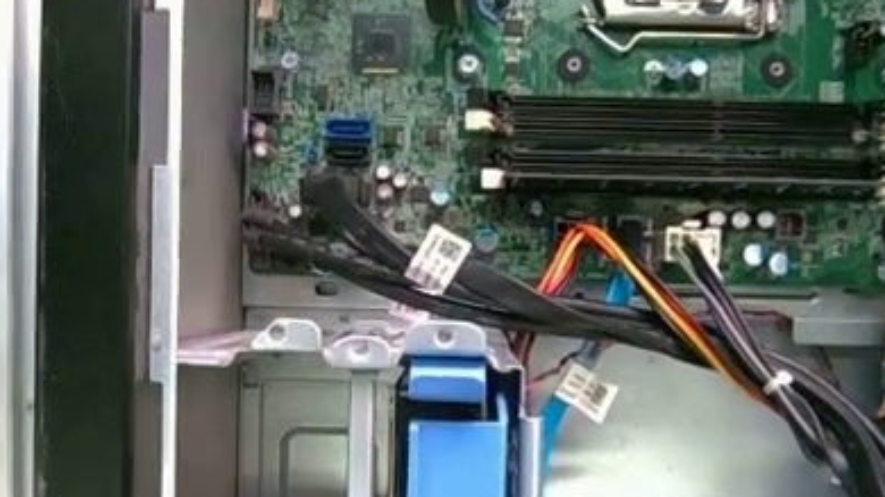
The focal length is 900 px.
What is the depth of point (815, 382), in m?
0.28
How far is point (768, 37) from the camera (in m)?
0.33
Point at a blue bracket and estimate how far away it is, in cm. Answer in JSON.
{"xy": [454, 455], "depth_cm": 19.4}
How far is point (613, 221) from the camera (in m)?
0.32
